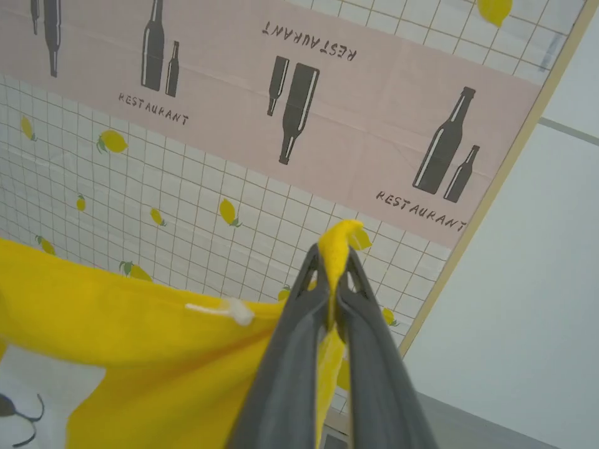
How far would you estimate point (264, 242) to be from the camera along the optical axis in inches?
27.29

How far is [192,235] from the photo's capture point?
751mm

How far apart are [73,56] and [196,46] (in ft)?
1.023

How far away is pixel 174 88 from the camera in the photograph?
641mm

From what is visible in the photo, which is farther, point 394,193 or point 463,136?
point 394,193

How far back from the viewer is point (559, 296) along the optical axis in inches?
27.21

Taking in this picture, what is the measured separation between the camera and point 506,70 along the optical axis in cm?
46.1

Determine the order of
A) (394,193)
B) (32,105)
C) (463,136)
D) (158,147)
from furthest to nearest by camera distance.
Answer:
(32,105)
(158,147)
(394,193)
(463,136)

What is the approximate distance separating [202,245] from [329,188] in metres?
0.346

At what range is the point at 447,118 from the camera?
507mm

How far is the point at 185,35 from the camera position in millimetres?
599

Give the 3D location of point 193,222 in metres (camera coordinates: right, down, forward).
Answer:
(-0.245, -0.004, 0.737)

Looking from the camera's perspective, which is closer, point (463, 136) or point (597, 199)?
point (463, 136)

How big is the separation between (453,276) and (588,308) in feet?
1.045

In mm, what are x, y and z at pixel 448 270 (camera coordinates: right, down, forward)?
(291, 90, 581)

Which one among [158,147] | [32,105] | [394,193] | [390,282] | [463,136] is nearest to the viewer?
[463,136]

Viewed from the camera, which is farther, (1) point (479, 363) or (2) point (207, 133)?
(1) point (479, 363)

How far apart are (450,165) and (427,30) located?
0.224 metres

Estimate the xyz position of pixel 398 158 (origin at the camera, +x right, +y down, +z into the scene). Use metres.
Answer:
(0.180, -0.120, 0.550)

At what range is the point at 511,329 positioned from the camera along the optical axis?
2.478ft

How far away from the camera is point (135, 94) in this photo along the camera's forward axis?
0.673m

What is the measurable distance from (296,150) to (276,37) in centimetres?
20.1

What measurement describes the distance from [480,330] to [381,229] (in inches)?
18.00
